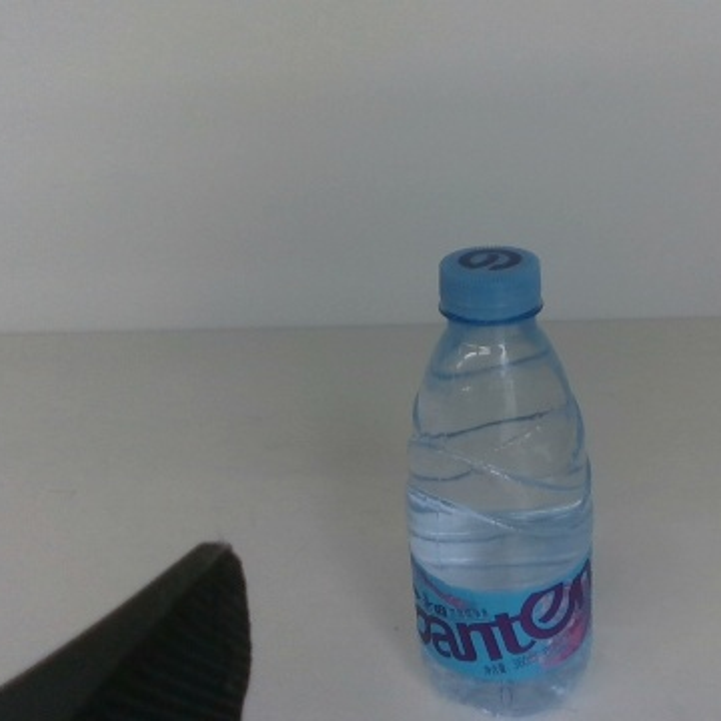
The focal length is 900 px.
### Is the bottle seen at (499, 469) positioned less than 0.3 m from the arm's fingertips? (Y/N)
Y

